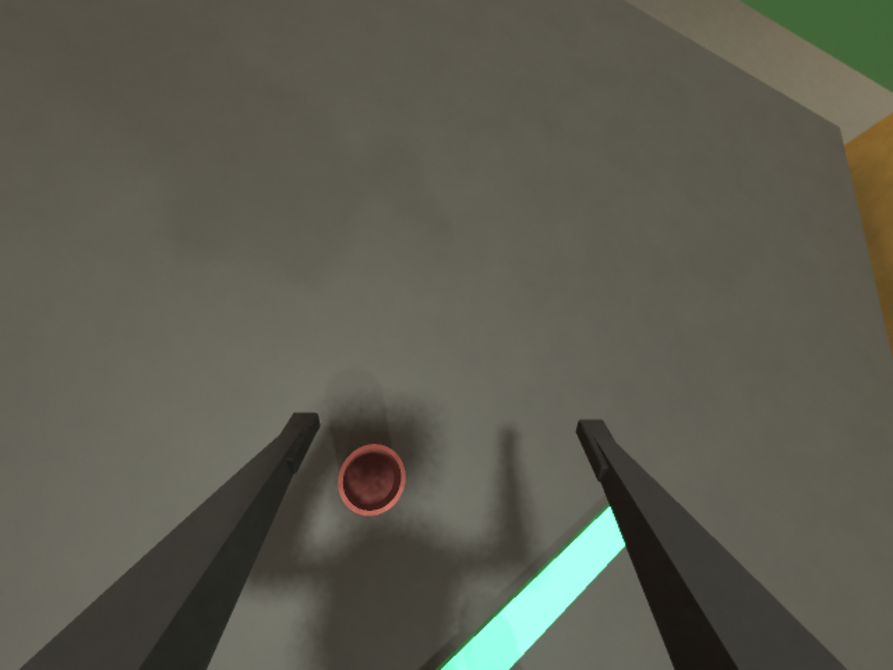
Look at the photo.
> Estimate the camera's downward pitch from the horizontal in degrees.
63
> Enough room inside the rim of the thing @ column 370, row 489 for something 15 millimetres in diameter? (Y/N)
Y.
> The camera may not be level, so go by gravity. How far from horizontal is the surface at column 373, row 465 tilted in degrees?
0
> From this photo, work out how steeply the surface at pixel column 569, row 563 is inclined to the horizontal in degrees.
0
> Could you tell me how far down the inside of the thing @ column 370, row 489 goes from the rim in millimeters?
27
